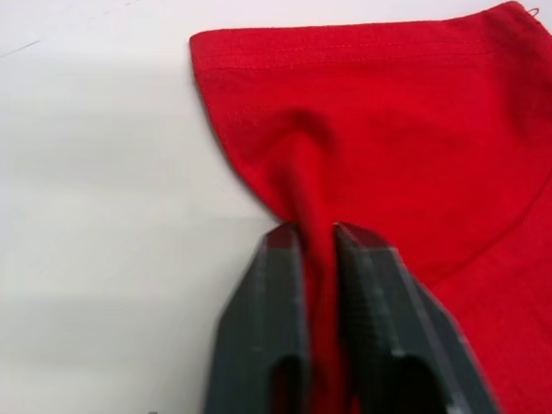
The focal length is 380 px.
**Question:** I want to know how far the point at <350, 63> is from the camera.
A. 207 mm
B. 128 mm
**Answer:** B.

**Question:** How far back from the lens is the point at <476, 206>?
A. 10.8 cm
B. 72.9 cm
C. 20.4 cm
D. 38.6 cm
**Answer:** A.

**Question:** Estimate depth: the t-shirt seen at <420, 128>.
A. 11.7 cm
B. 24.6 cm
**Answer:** A.

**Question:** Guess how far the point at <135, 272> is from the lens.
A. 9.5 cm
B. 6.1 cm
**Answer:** A.

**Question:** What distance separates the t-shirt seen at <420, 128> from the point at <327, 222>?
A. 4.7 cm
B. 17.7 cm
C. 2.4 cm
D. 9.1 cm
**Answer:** A.

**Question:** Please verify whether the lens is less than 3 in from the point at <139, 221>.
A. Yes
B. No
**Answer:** B.

